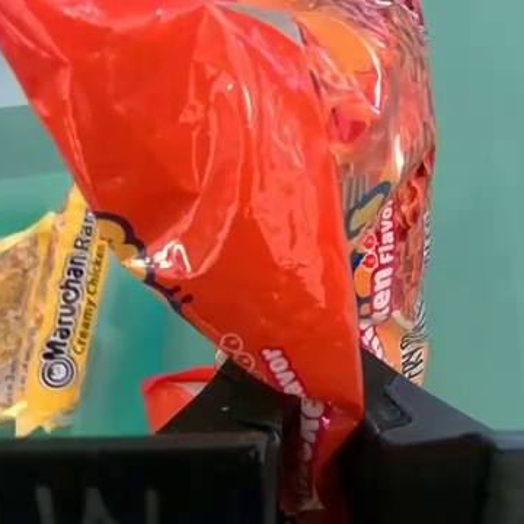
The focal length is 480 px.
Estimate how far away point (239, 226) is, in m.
0.062
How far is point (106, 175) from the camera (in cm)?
6.3
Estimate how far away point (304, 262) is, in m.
0.063
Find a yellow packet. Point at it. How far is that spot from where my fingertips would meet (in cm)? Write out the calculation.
Where the fingertips would meet: at (306, 345), depth ≈ 10.9 cm
Yellow packet: at (77, 255), depth ≈ 23.7 cm
Forward = object depth - fingertip depth = 23.7 - 10.9 = 12.8 cm
Right of the fingertips ≈ -10.1 cm
Down from the fingertips ≈ -2.3 cm
Straight-line distance = √(forward² + right² + down²) = √(12.8² + (-10.1)² + (-2.3)²) = 16.5 cm
